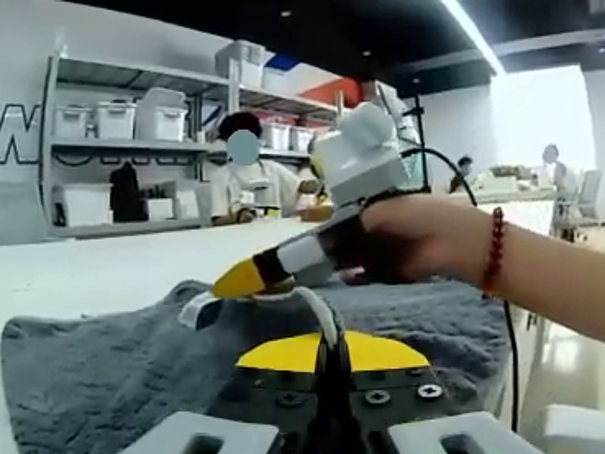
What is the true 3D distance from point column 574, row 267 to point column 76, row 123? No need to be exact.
259 cm

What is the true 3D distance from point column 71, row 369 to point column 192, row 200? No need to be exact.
274 cm

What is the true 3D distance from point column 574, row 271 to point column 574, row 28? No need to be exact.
538 cm

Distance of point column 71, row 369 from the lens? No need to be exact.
21 cm

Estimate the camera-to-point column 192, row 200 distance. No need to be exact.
282 cm

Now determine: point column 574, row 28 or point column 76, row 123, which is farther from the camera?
Point column 574, row 28

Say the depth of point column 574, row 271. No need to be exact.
19 cm

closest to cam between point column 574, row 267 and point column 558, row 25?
Point column 574, row 267

